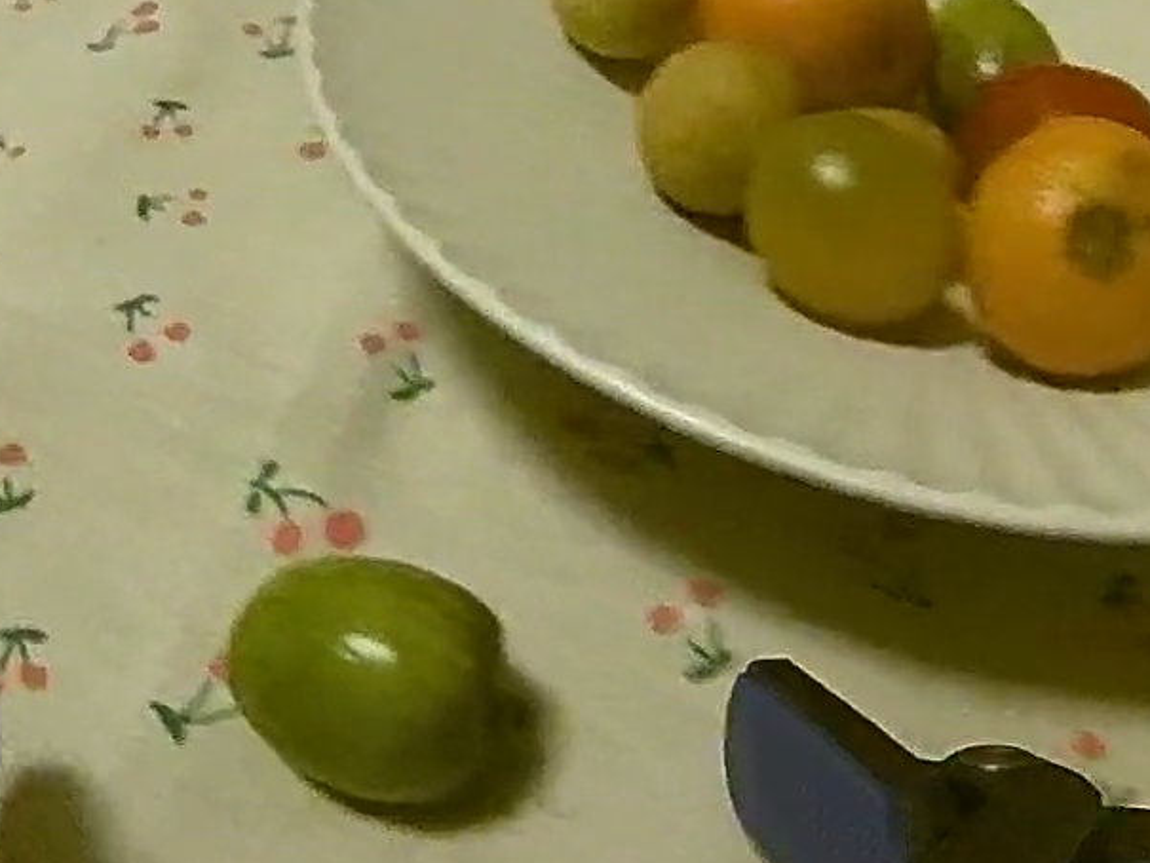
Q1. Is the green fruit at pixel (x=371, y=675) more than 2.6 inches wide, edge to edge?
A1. no

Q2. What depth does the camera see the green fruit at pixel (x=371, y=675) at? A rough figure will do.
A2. ~6 inches

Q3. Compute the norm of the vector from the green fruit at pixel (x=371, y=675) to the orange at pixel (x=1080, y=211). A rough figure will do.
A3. ~4 inches

